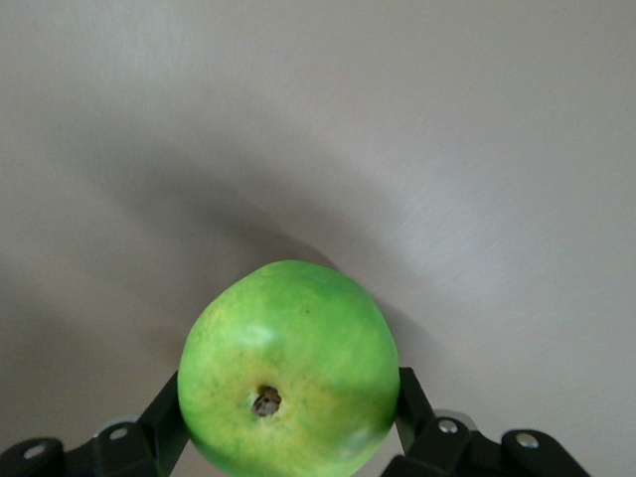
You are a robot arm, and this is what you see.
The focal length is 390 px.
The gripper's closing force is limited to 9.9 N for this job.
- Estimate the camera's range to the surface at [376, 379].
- About 123mm.
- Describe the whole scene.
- A round green fruit with a small brown spot on it sits between two black gripper fingers at the bottom of the view. Behind it is a plain, greyish surface with soft shadows and a few brighter patches. Nothing else is in view.
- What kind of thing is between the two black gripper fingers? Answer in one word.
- Fruit
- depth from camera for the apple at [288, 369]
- About 116mm.
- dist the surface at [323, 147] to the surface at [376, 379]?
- About 116mm.
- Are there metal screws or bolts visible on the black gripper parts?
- Yes, there are.
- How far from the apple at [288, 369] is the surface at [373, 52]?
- About 154mm.
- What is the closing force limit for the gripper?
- 9.9 N
